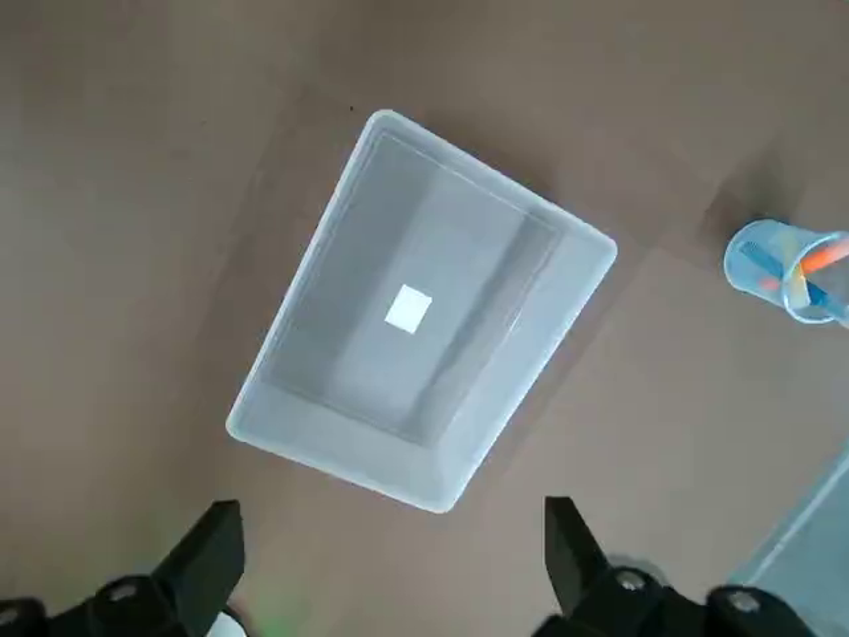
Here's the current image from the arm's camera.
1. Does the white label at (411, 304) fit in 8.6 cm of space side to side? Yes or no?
Yes.
